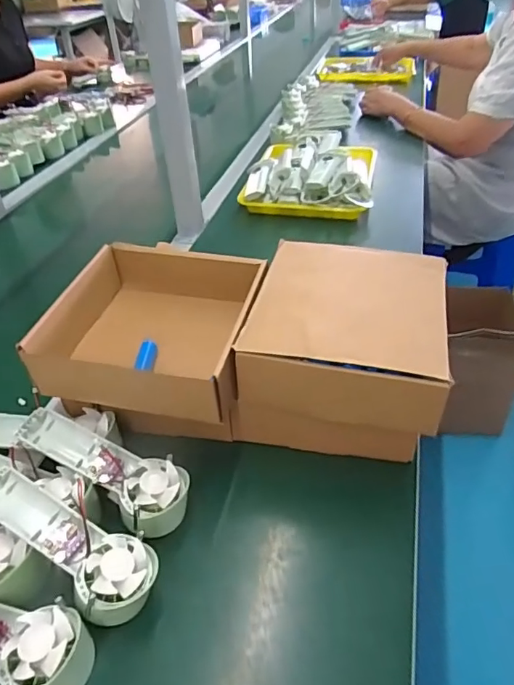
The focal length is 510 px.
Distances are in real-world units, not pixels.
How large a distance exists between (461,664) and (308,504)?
76.0 centimetres

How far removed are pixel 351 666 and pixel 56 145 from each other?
1.29 m

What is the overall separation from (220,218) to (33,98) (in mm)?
1025

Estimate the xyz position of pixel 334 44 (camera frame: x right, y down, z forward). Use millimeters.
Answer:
(336, -1295, 2210)

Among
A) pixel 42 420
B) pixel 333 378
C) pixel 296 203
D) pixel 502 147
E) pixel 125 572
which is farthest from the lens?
pixel 502 147

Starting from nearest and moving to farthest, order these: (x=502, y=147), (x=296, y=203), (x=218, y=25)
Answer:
(x=296, y=203)
(x=502, y=147)
(x=218, y=25)

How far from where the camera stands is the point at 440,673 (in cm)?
101.9

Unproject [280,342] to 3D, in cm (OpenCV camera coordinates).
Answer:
(2.2, 0.0, 46.7)

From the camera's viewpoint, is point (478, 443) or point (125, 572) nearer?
point (125, 572)

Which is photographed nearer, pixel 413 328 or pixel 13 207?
pixel 413 328

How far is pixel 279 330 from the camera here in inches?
18.78

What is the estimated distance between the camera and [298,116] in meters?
1.32

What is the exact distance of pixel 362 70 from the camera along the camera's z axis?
1.87 metres

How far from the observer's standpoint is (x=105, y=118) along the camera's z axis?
1455 millimetres

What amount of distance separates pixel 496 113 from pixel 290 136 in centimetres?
49.3

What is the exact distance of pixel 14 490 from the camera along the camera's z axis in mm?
449

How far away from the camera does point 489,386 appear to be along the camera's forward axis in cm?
137.2

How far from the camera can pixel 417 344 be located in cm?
45.4

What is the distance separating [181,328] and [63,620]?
0.33 metres

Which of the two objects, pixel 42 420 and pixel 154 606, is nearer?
pixel 154 606

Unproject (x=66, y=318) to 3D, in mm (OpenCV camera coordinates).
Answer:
(-204, -25, 544)

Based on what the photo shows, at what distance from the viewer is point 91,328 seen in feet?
1.93

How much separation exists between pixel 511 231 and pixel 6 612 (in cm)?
154.3
